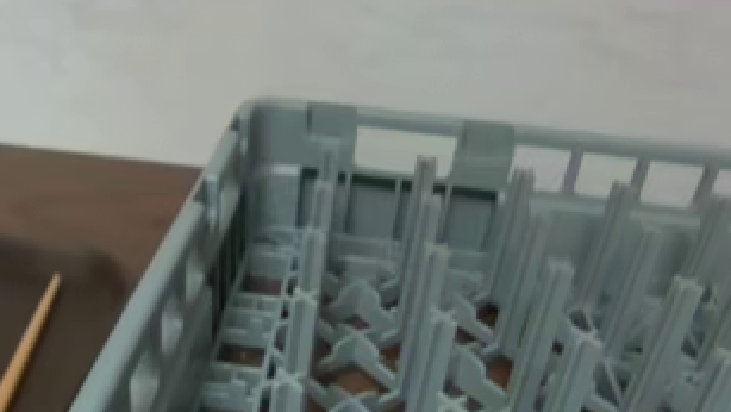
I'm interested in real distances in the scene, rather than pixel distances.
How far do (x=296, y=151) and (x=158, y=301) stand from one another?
0.237 m

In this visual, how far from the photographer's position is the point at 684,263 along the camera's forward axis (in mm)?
500

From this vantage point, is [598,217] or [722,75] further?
[722,75]

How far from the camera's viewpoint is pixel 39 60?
1.946ft

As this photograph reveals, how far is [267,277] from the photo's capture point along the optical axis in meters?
0.467

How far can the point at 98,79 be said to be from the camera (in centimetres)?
59.9

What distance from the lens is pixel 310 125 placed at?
1.604ft

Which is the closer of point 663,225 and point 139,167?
point 663,225

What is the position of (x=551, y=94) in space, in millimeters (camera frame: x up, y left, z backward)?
(80, -133, -602)

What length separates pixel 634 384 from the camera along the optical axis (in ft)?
1.224

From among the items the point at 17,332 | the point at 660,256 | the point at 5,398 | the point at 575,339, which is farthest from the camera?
the point at 660,256

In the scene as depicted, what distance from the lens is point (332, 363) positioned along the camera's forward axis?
1.274 feet

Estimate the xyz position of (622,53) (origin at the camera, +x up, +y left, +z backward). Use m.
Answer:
(0.106, -0.179, -0.591)

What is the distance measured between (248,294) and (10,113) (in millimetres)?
316

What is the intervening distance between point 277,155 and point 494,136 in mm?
133

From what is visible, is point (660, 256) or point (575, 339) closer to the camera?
point (575, 339)

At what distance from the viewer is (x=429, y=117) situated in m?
0.488

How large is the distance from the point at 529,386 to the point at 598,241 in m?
0.133

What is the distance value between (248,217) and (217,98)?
6.32 inches

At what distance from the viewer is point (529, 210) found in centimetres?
46.2

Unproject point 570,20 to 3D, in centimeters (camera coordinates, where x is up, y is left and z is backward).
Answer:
(12.9, -14.0, -58.1)

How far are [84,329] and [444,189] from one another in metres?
0.237

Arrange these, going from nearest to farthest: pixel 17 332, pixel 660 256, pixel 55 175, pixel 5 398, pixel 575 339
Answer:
1. pixel 575 339
2. pixel 5 398
3. pixel 17 332
4. pixel 660 256
5. pixel 55 175
